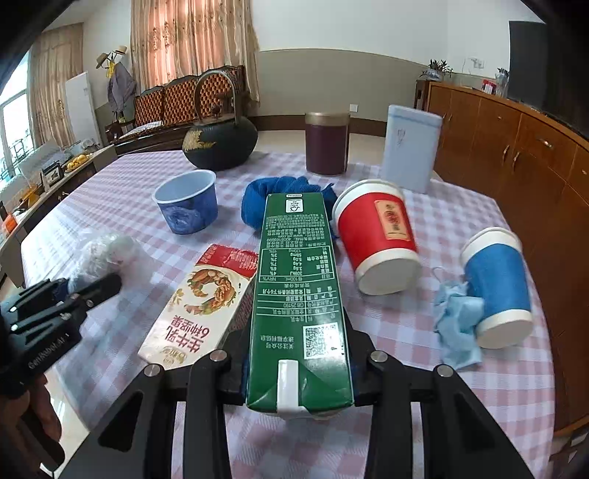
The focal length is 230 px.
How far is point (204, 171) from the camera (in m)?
0.262
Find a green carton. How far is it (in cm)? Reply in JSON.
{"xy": [299, 363], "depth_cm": 7.5}
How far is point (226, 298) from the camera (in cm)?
14.1
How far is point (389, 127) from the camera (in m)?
0.271
